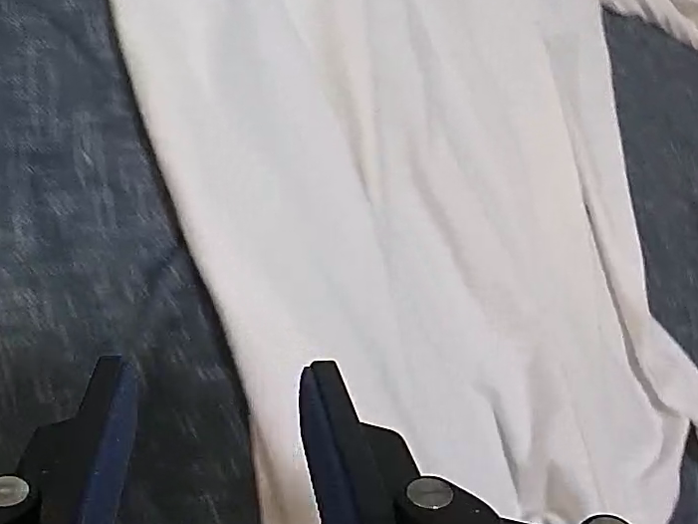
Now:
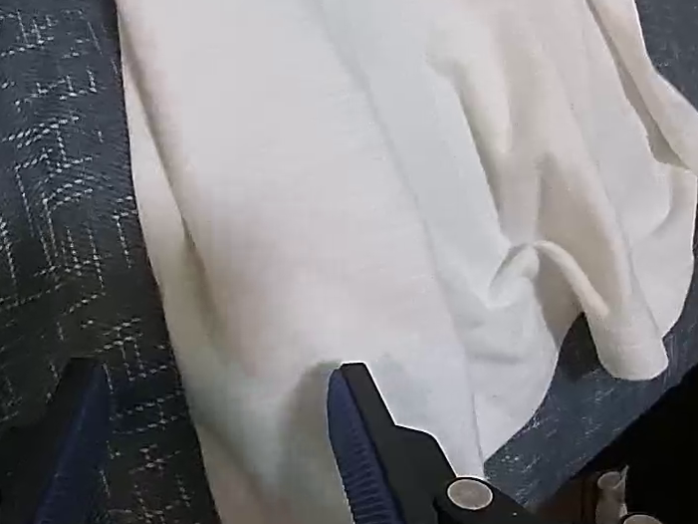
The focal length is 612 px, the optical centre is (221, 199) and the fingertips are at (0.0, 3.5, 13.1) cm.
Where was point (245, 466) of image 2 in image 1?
out of view
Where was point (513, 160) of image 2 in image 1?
[530, 465]
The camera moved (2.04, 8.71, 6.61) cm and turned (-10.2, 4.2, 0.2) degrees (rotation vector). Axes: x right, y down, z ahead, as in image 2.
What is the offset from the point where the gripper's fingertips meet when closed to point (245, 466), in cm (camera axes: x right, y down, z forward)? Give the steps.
Match in image 1: out of view, so can't triangulate
Depth ≈ 12.6 cm
Right of the camera ≈ 0.5 cm
Down from the camera ≈ 5.9 cm
Offset = (right, down, depth) - fingertips = (0.5, 5.9, 12.6) - (0.0, 3.5, 13.1) = (0.5, 2.4, -0.5) cm
Between the fingers? no
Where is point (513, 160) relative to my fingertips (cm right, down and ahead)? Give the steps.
Match in image 1: (530, 465)
Lens distortion: too large to triangulate
Depth ≈ 19.8 cm
Right of the camera ≈ 10.3 cm
Down from the camera ≈ -1.4 cm
Offset = (right, down, depth) - fingertips = (10.3, -1.4, 19.8) - (0.0, 3.5, 13.1) = (10.3, -4.9, 6.7) cm
Between the fingers? no
